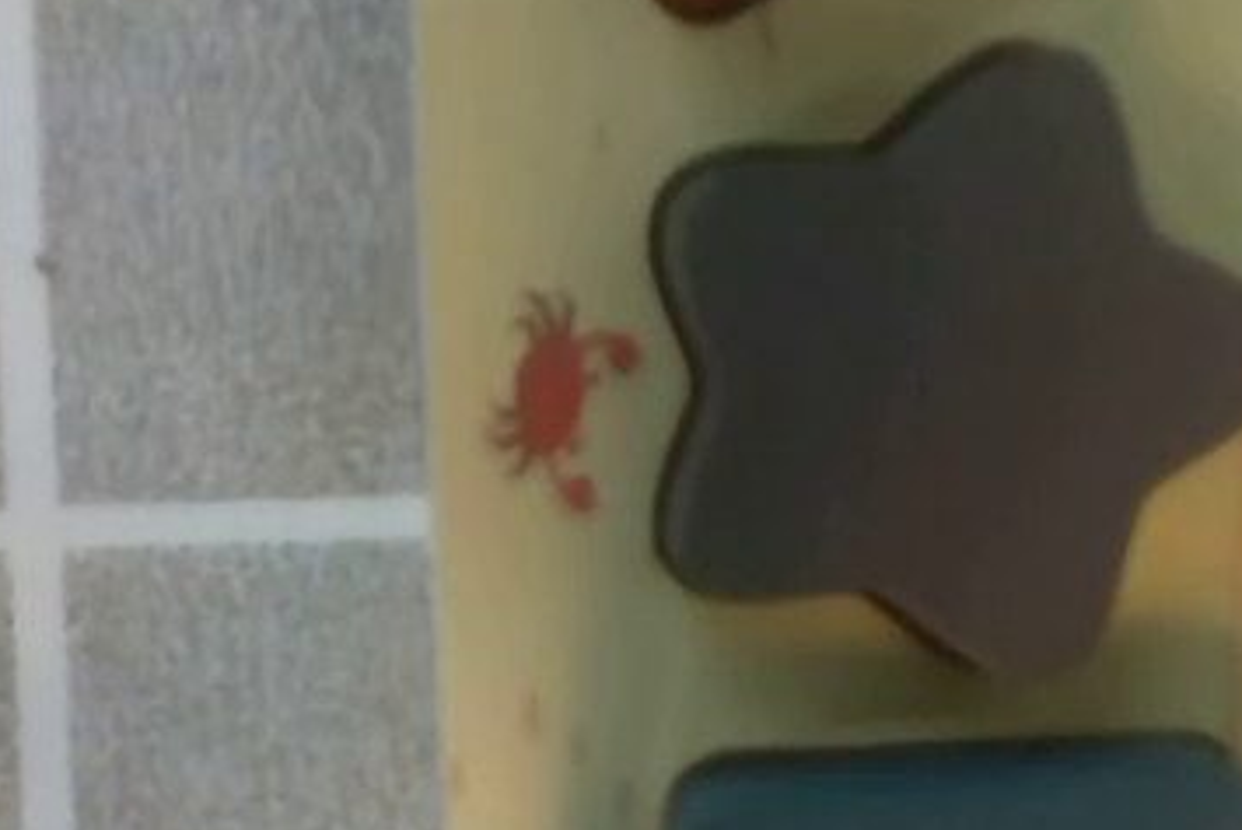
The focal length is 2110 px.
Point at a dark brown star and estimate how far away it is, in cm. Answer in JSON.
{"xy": [949, 348], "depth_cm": 12.1}
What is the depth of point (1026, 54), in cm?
11.9
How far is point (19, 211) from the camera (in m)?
0.128
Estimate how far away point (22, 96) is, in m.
0.127
